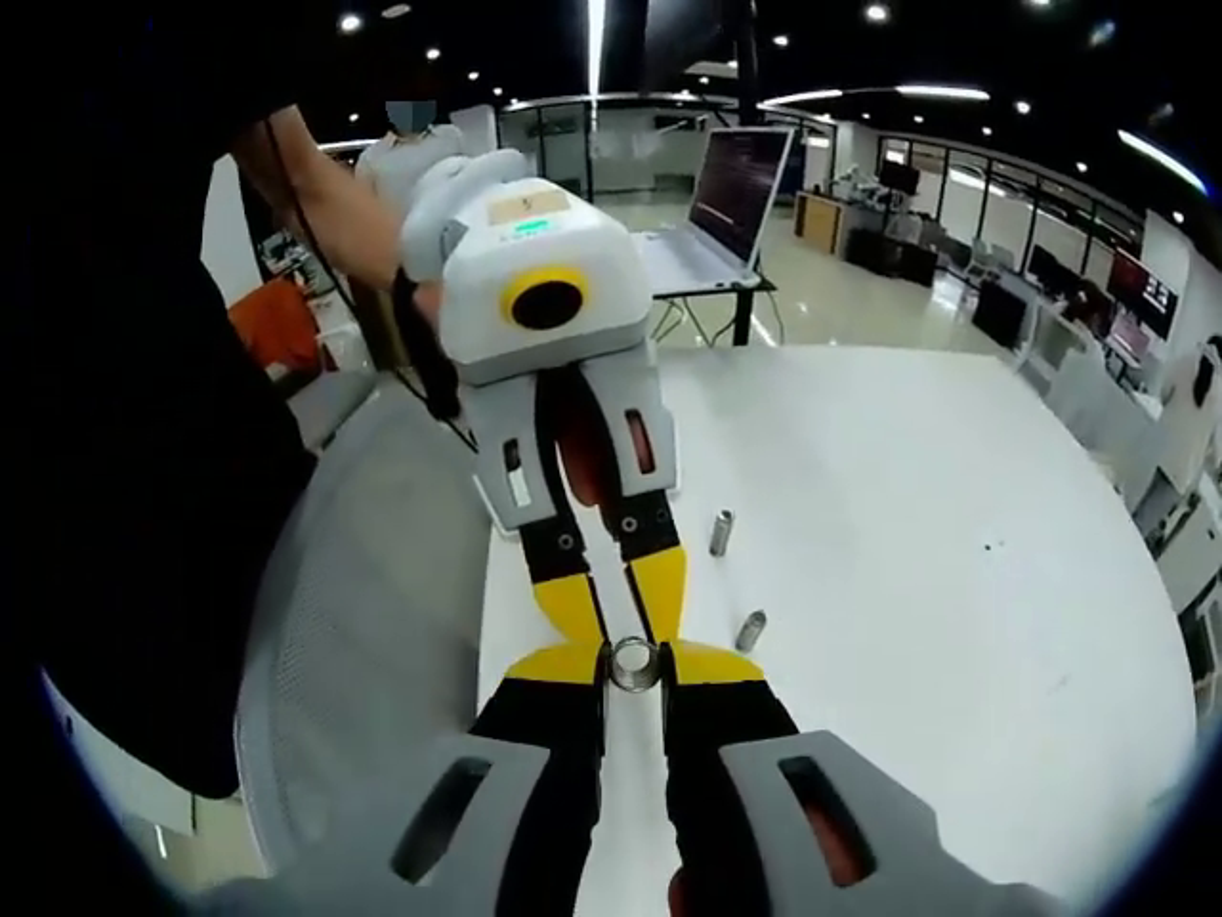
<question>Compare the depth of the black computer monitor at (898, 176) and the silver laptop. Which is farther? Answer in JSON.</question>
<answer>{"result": "black computer monitor"}</answer>
